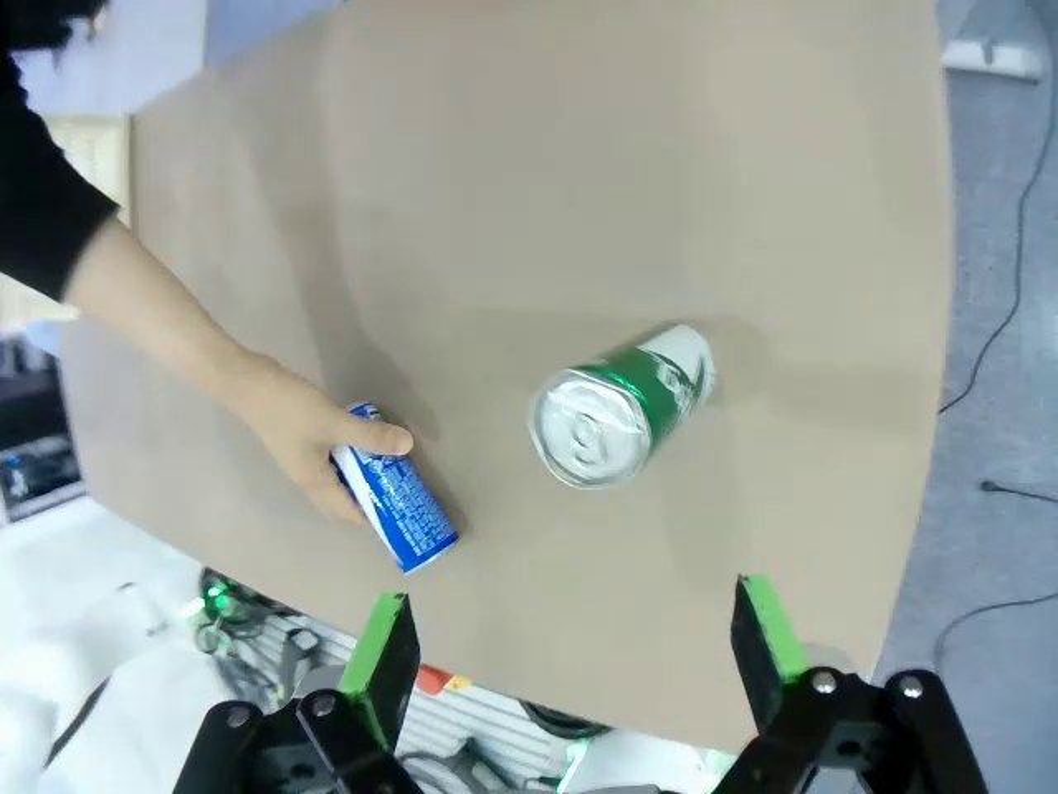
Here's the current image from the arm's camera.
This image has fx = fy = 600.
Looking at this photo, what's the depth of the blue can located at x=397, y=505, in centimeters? 44.5 centimeters
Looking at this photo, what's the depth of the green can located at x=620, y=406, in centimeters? 23.3 centimeters
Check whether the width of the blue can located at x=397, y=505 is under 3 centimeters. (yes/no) No
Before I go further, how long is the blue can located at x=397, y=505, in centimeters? 9.7 centimeters
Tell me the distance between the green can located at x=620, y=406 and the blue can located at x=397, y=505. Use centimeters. 25.9 centimeters
